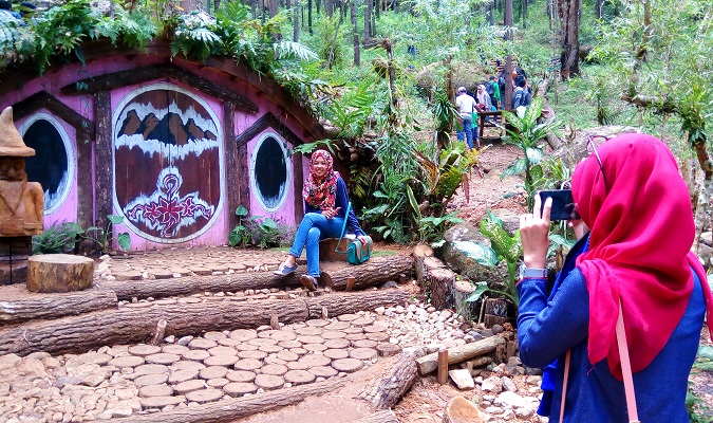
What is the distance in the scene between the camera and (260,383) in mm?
4180

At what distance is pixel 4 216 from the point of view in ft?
17.4

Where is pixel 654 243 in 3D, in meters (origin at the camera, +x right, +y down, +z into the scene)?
(0.71, 0.08, 1.39)

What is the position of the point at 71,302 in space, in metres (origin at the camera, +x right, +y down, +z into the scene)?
(-2.37, 0.76, 4.87)

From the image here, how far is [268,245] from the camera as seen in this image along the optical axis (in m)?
7.96

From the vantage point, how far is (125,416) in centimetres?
361

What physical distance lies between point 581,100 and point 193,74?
16072 millimetres

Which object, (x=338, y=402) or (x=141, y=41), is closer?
(x=338, y=402)

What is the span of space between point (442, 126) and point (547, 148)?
20.1ft

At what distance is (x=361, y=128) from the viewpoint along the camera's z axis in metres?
8.28

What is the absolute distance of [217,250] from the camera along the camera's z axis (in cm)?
752

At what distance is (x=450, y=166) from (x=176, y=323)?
12.9 ft

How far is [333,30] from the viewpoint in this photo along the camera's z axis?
18.8m

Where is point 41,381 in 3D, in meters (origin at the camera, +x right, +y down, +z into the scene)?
(-2.14, 1.15, 3.98)

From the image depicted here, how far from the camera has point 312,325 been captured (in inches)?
215

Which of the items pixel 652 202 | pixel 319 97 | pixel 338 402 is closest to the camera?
pixel 652 202

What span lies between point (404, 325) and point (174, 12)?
4.61 m

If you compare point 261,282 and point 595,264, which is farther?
point 261,282

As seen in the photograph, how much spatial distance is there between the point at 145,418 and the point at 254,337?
1608 mm

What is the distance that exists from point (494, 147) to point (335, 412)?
1151 centimetres

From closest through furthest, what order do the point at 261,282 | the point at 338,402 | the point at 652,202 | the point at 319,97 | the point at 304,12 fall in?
the point at 652,202 → the point at 338,402 → the point at 261,282 → the point at 319,97 → the point at 304,12

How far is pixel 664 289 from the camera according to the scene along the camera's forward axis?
4.65 ft
